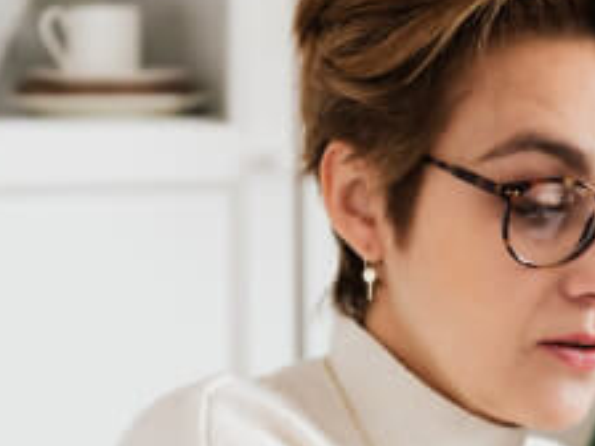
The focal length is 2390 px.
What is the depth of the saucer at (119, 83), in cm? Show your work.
Opposite edges: (17, 82), (197, 82)
True size ≈ 20.1 cm
Size in pixels = 197 - 17 = 180 px
Distance from the camera = focal length * true size / size in pixels = 2390 * 20.1 / 180 = 266.9 cm
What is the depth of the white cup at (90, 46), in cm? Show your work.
Opposite edges: (39, 40), (143, 40)
True size ≈ 11.7 cm
Size in pixels = 143 - 39 = 104 px
Distance from the camera = focal length * true size / size in pixels = 2390 * 11.7 / 104 = 268.9 cm
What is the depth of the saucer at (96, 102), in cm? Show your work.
Opposite edges: (11, 105), (205, 103)
True size ≈ 21.6 cm
Size in pixels = sqrt((205 - 11)^2 + (105 - 103)^2) = 194 px
Distance from the camera = focal length * true size / size in pixels = 2390 * 21.6 / 194 = 266.1 cm
